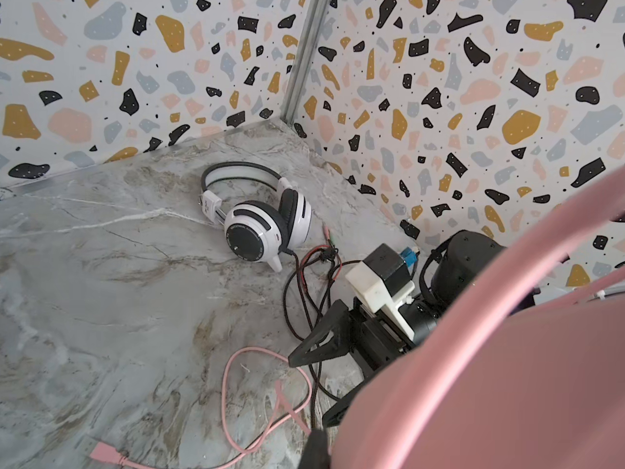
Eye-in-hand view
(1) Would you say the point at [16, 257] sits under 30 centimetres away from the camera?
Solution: no
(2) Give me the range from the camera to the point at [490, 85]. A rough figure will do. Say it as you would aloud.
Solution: sixty-three centimetres
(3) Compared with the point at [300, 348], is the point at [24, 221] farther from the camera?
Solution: yes
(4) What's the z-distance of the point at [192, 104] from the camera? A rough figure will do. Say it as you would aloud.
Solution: seventy centimetres
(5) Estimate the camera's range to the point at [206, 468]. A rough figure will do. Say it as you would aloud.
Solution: thirty-eight centimetres
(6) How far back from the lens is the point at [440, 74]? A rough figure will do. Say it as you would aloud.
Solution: sixty-eight centimetres
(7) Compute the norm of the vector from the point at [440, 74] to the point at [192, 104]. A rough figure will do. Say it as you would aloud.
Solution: fifty-one centimetres
